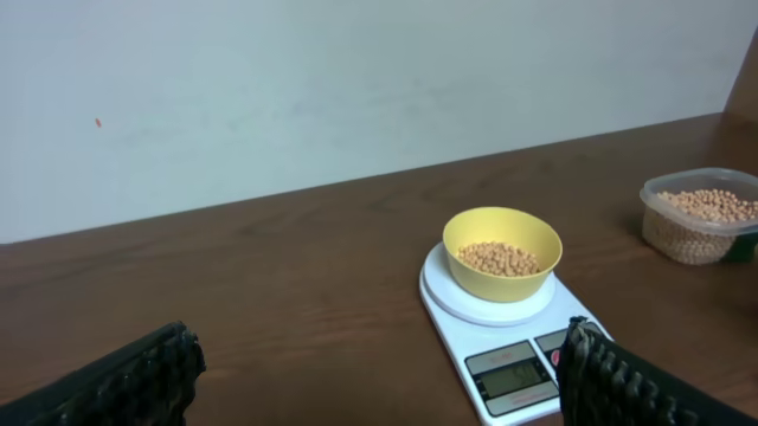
What's the left-right and up-down distance between where the gripper is pointing and the display at (514, 378)? No need to be exact. Say it as you would aloud. Answer: Right: five inches, down: eight inches.
Is the bowl at (486, 224) left or right of the robot hand? Answer: Right.
how much do we shift the wrist sideways to center the fingers on the scale at (501, 336)
No need to be exact. Say it as you would aloud. Answer: Right: five inches.
Give me the depth of the display at (514, 378). No need to be exact. Say it as you would aloud. Answer: Thirteen inches.
